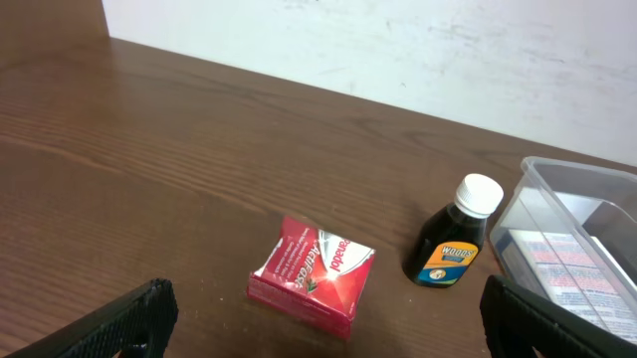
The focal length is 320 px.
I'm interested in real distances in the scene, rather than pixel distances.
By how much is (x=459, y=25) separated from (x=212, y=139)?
417 mm

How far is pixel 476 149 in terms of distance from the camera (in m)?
0.522

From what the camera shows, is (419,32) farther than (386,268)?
Yes

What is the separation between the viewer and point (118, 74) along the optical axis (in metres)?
0.534

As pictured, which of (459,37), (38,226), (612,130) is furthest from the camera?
(612,130)

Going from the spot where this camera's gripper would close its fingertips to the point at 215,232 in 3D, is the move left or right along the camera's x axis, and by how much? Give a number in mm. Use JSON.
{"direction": "left", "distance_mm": 100}

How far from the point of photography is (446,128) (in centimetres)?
56.3

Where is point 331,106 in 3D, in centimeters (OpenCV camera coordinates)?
(1.9, -12.6, 56.0)

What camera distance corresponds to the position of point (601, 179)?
0.330 meters

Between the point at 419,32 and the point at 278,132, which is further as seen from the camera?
the point at 419,32

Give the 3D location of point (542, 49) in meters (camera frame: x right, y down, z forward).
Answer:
(0.347, -0.204, 0.500)

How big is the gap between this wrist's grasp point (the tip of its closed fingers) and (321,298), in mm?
150

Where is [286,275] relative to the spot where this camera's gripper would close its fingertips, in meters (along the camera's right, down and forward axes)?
(-0.025, 0.039, 0.147)

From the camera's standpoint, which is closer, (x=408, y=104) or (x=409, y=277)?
(x=409, y=277)

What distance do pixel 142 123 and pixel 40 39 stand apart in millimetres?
301

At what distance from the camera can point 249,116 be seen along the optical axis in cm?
48.9

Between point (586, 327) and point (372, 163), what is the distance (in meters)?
0.382

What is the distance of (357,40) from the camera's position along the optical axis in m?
0.552

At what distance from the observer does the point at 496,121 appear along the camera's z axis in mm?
581

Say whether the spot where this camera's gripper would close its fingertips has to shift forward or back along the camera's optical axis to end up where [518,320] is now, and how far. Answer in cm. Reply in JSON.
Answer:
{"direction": "back", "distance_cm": 1.7}

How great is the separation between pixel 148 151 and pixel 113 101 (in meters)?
0.144

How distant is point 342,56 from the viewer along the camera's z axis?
57.3 cm

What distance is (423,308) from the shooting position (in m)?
0.278

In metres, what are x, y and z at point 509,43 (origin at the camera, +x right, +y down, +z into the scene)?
(0.297, -0.216, 0.505)

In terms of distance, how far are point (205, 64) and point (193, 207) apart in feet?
1.294

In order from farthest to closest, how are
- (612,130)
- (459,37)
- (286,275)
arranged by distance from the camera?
(612,130) → (459,37) → (286,275)

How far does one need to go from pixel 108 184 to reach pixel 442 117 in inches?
20.86
